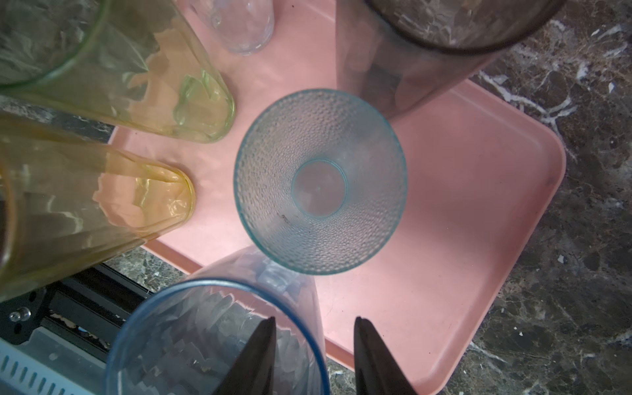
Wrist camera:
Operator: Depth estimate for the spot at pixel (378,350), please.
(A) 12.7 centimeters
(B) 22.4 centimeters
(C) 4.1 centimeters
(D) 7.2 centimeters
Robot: D
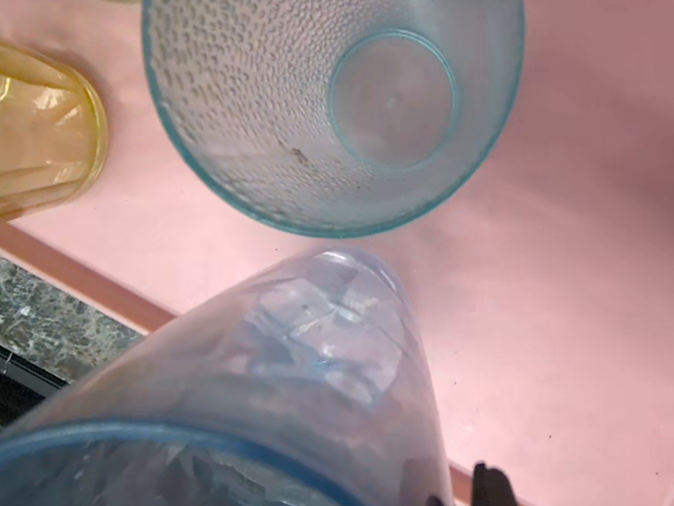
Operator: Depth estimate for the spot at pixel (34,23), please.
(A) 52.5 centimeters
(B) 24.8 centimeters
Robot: B
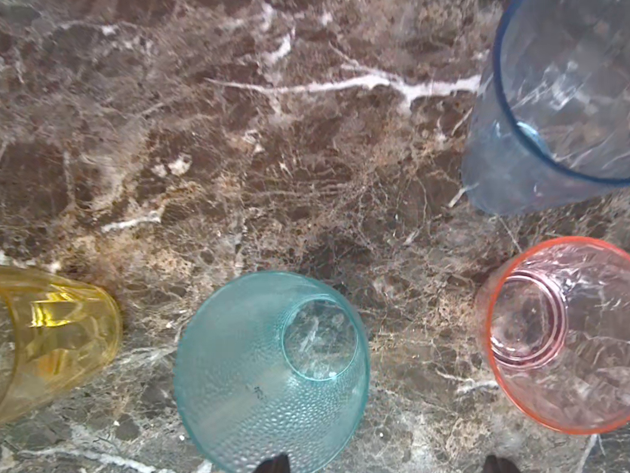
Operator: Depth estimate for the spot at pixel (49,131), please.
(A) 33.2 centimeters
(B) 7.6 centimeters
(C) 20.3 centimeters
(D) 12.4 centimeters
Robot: A
